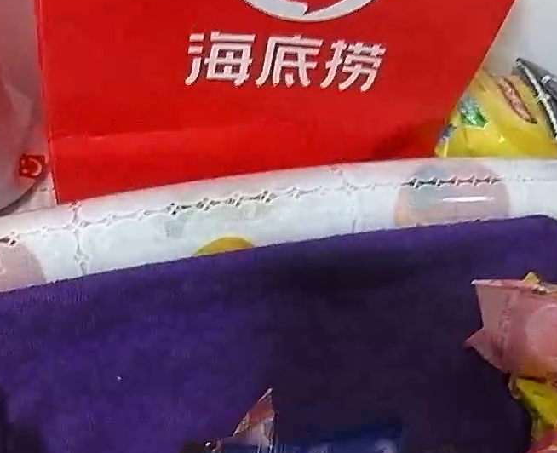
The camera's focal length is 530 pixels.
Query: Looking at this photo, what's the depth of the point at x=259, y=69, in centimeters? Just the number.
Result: 24.2
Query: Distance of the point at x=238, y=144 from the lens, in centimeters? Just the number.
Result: 26.9
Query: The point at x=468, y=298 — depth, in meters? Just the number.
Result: 0.269
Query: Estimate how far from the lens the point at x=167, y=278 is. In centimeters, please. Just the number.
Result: 21.1
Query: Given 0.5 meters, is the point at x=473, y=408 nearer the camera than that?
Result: yes
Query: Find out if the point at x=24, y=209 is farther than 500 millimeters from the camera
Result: no
